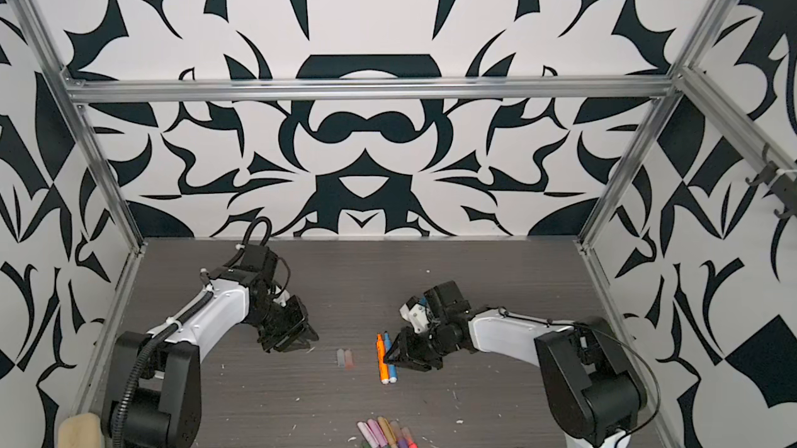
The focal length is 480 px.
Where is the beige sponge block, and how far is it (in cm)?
(80, 441), 86.0 cm
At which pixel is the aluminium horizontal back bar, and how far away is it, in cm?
(68, 85), 92.8 cm
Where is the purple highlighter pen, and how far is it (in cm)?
(403, 440), 88.9 cm
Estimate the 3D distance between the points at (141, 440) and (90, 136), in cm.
77.6
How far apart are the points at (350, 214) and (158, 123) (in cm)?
48.9
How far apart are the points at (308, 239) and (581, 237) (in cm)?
72.5
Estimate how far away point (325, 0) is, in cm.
83.8
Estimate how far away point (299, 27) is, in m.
0.875
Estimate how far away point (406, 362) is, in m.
0.916
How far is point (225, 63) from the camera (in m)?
0.925
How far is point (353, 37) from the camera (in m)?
0.892
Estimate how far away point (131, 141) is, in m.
1.055
